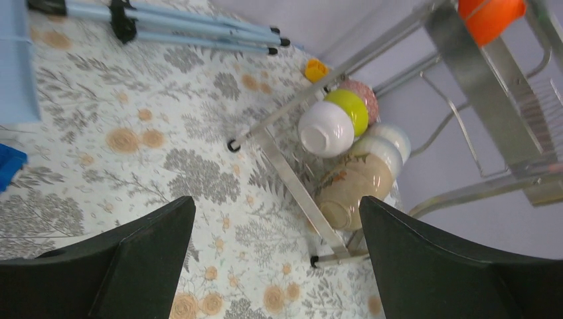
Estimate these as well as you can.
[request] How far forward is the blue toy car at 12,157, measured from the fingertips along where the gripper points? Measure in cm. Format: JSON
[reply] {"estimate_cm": 10.8}
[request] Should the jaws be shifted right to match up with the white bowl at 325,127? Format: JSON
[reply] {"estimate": true}
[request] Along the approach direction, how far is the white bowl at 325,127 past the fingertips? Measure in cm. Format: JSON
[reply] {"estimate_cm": 28.8}
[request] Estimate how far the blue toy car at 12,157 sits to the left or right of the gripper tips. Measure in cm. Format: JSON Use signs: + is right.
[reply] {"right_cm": -27.6}
